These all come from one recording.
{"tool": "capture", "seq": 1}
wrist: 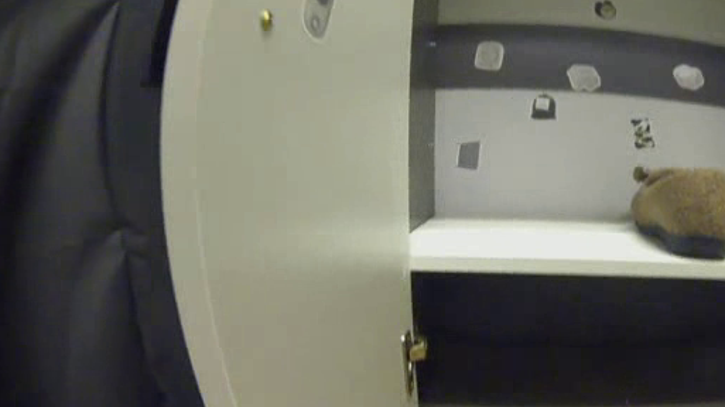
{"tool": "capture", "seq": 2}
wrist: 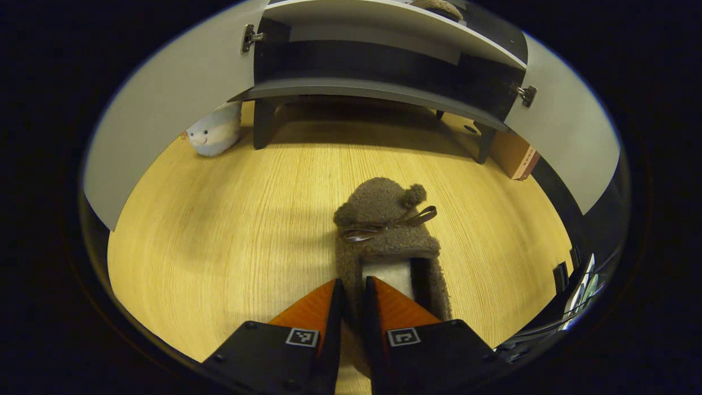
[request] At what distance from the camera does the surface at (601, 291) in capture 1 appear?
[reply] Around 21.1 in.
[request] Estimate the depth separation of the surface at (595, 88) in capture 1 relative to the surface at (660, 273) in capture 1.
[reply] Around 10.5 in.
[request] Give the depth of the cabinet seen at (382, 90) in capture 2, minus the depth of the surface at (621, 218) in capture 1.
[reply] -14.1 in.
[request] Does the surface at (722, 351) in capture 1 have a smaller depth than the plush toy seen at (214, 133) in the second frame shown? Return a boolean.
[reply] False
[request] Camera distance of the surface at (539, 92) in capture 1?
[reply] Around 23.4 in.
